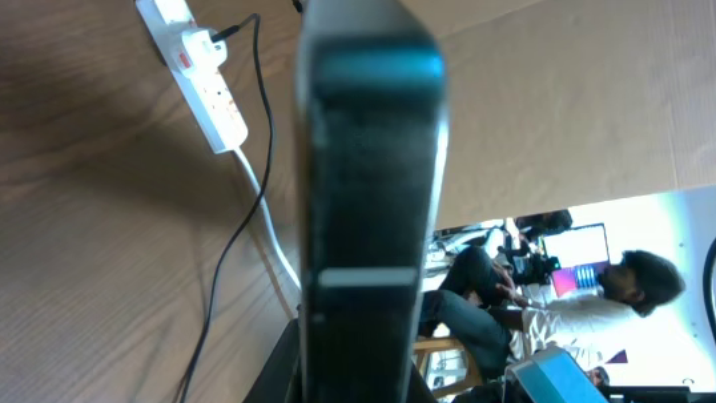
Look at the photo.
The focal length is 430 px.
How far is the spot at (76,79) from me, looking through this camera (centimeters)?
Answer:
40.9
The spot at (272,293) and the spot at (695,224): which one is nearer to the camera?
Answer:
spot at (272,293)
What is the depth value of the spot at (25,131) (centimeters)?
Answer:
36.1
